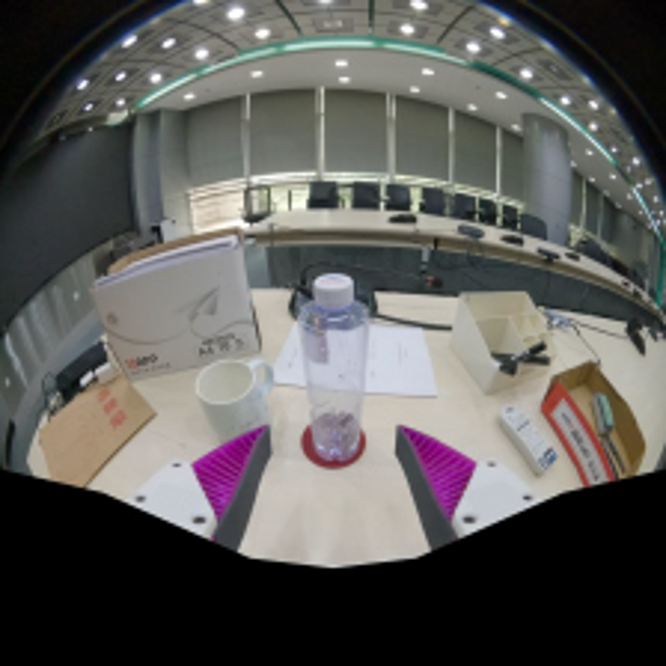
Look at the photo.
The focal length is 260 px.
Camera-to-small white packet at (527, 438) range? Answer: 0.287 m.
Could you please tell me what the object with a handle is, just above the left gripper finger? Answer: A white mug
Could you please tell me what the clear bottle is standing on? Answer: A round red coaster
please estimate depth for the white box at (173, 298) Answer: 0.375 m.
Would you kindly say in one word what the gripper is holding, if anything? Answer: Nothing
Kindly provide the distance between the light wooden table at (334, 500) and the small white packet at (527, 438). Answer: 0.301 m.
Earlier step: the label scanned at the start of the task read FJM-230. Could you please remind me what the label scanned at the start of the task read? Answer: The scanned label read FJM-230.
